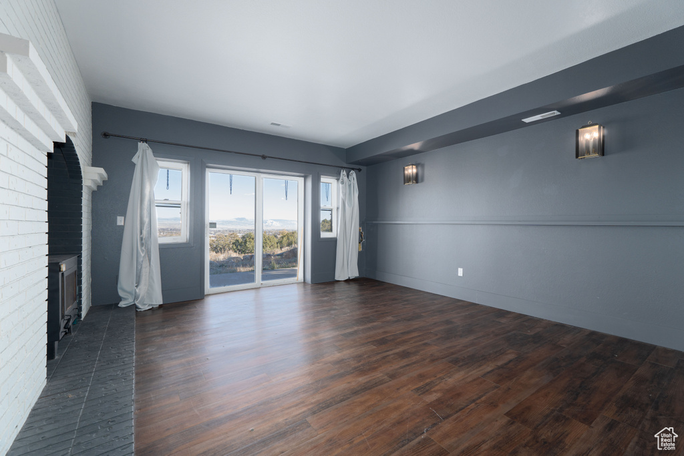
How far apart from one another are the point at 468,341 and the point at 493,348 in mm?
238

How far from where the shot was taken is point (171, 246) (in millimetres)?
4418

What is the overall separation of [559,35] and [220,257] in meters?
5.03

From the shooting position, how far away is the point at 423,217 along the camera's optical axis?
17.4 ft

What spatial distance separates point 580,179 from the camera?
3443 millimetres

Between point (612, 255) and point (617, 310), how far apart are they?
0.58m

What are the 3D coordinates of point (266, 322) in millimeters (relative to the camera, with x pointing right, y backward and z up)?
(-881, -3516, -1103)

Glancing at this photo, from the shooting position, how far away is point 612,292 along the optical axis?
3.20 meters

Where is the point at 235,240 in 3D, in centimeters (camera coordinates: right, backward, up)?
(-182, -517, -21)

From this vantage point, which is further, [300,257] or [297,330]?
[300,257]

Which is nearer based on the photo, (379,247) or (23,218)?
(23,218)

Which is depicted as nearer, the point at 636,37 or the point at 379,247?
the point at 636,37

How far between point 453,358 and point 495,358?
0.38 metres

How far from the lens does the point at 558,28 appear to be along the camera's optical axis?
240 cm

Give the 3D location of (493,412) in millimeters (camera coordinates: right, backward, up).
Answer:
(940, -1879, -1145)

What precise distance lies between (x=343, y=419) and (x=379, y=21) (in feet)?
9.26

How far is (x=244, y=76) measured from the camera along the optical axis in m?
3.22

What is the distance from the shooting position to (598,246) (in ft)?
10.9

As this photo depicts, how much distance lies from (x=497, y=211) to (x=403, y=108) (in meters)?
1.94

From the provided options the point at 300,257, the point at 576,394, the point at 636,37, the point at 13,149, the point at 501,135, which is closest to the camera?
the point at 13,149

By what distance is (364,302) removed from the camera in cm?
450

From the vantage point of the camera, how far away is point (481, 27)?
2.39 m

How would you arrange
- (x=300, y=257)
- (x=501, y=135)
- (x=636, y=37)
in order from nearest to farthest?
(x=636, y=37) < (x=501, y=135) < (x=300, y=257)
